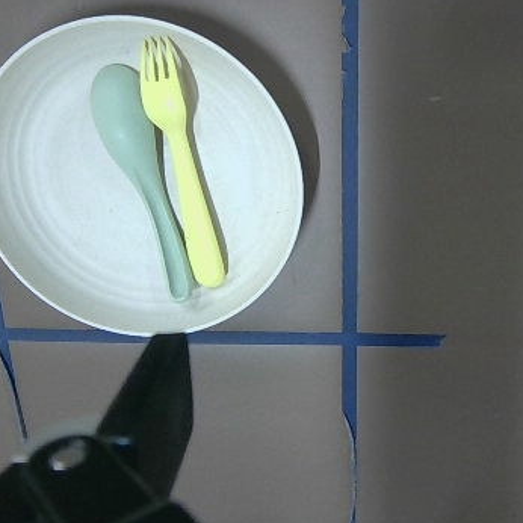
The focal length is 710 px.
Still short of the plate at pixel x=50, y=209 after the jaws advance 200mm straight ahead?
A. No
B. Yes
B.
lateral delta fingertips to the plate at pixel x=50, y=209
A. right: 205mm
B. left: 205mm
B.
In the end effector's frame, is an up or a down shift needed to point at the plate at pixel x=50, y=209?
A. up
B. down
B.
